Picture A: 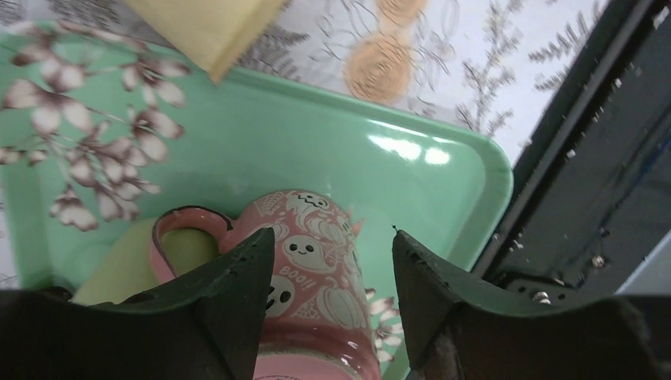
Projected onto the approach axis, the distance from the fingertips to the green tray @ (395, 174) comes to 7.5 cm.
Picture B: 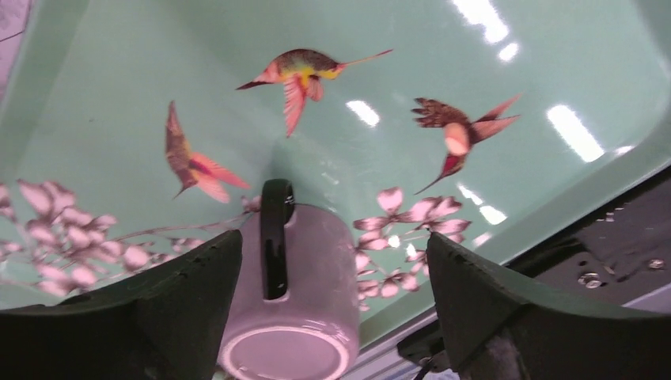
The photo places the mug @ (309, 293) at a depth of 17.8 cm.
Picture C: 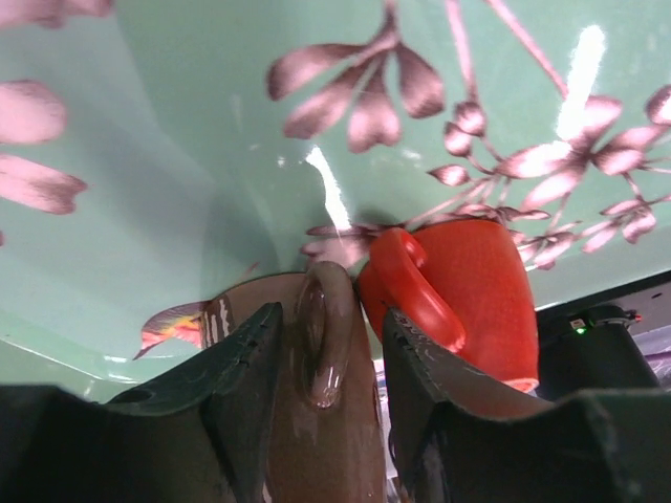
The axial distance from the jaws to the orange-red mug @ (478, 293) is 0.6 cm.
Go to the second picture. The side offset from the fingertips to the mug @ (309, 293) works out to 1.3 cm left.
